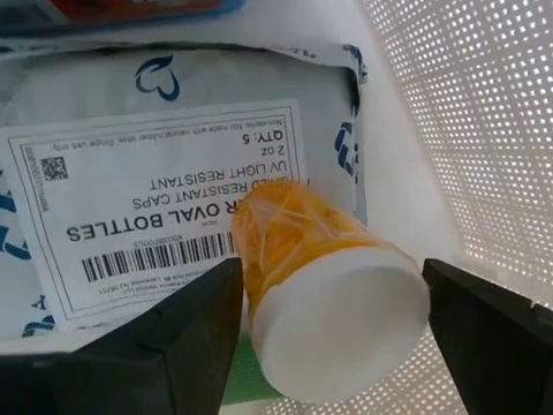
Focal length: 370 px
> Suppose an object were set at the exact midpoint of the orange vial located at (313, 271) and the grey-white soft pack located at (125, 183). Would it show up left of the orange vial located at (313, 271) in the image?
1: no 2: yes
2
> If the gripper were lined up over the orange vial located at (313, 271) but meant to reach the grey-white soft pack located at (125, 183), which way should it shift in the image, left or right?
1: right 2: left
2
